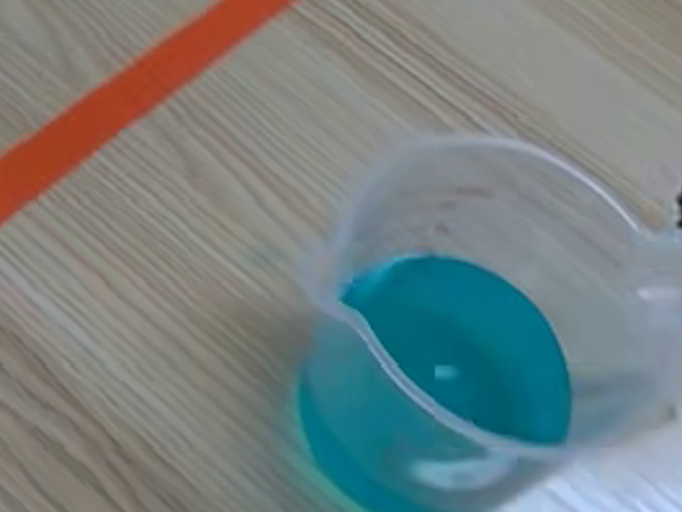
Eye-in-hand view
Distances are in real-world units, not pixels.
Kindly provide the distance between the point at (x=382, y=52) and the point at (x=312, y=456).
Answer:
From the point at (x=382, y=52) to the point at (x=312, y=456) it is 166 mm.
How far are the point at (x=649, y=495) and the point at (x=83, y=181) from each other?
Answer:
The real-world distance between the point at (x=649, y=495) and the point at (x=83, y=181) is approximately 213 mm.
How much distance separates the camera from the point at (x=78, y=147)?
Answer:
From where the picture was taken, the point at (x=78, y=147) is about 349 mm away.
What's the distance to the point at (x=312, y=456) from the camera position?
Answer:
Along the camera's viewing axis, the point at (x=312, y=456) is 314 mm out.
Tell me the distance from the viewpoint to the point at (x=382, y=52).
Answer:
The point at (x=382, y=52) has a depth from the camera of 397 mm.
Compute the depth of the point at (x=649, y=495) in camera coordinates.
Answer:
From the look of it, the point at (x=649, y=495) is 331 mm from the camera.
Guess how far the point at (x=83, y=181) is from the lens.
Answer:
The range from the camera to the point at (x=83, y=181) is 343 mm.
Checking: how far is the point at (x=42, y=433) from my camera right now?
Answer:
The point at (x=42, y=433) lies at roughly 302 mm from the camera.
